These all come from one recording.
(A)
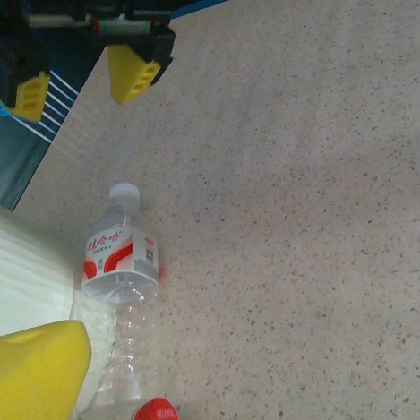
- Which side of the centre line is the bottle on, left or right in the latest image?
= left
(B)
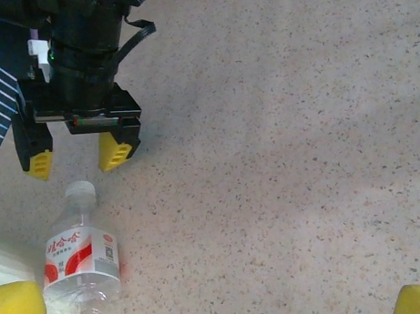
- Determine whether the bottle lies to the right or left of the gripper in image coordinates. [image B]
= left
